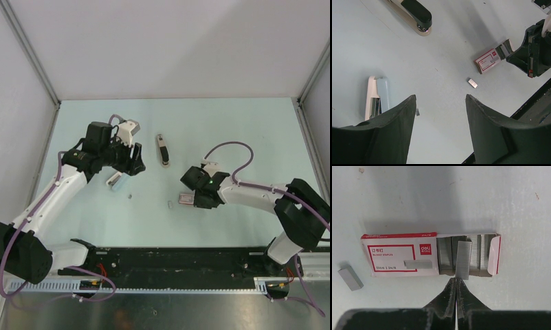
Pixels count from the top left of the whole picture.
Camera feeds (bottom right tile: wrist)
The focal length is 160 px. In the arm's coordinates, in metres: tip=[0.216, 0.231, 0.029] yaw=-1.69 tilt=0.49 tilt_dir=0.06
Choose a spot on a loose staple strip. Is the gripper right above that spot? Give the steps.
Loose staple strip: pixel (350, 278)
Going straight down, the gripper lands at: (457, 275)
Gap right in the picture: about -0.111 m
Gap up in the picture: about -0.003 m
Picture right, in the arm's axes = (cos(yaw), sin(yaw)) = (cos(-1.69), sin(-1.69)) = (-0.119, -0.993)
Picture up, in the arm's axes = (-sin(yaw), cos(yaw)) = (0.993, -0.119)
Move = gap right * picture right + gap up * picture up = -0.111 * (-0.119, -0.993) + (-0.003) * (0.993, -0.119) = (0.010, 0.111) m
Goal = tip + move = (0.216, 0.231) + (0.010, 0.111) = (0.226, 0.342) m
Distance to move = sqrt(0.010^2 + 0.111^2) = 0.111 m
Lined up (within 0.02 m)? 0.111 >= 0.02, so no
